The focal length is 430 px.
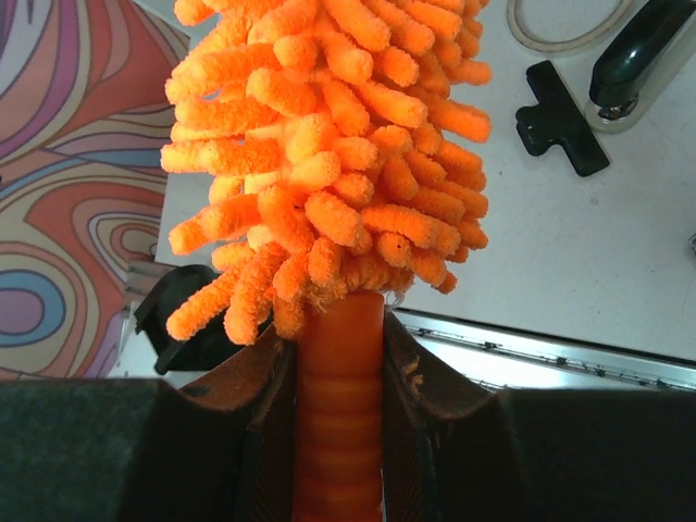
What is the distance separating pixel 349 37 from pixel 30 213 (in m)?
0.594

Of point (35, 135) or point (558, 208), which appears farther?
point (35, 135)

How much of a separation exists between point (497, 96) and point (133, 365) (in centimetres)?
38.5

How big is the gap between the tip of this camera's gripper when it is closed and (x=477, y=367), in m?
0.236

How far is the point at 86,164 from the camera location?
0.589m

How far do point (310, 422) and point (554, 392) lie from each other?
7.9 cm

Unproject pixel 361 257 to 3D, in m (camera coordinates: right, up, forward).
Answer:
(0.004, 0.002, 0.106)

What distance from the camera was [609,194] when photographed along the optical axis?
0.310 m

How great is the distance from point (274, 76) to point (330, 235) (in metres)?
0.037

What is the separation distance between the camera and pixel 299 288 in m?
0.099

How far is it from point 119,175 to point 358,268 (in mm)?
635

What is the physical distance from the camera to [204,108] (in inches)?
3.83

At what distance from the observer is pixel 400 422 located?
0.078 meters

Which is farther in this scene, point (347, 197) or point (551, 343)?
point (551, 343)

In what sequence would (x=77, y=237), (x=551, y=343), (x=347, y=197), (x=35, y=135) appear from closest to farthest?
(x=347, y=197), (x=551, y=343), (x=35, y=135), (x=77, y=237)

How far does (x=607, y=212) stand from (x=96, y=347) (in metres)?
0.656

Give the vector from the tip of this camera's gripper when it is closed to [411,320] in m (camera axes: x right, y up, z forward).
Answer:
(0.060, -0.032, 0.237)

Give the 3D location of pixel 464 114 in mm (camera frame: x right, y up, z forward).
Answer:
(33, 42, 119)

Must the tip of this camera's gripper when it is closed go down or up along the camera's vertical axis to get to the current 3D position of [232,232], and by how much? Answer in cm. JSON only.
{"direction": "up", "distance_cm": 2.5}

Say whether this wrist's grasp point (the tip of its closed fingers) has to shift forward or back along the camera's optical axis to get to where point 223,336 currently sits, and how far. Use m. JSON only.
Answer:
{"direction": "forward", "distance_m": 0.203}

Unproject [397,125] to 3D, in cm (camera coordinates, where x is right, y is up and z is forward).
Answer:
(1.2, 3.4, 10.5)

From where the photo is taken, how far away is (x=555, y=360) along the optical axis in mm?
320

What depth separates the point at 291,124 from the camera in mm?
101

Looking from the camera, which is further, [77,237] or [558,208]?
[77,237]

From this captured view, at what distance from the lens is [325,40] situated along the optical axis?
0.101m

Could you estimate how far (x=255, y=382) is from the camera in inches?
3.21

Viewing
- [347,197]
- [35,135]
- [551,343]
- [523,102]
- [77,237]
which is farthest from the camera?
[77,237]
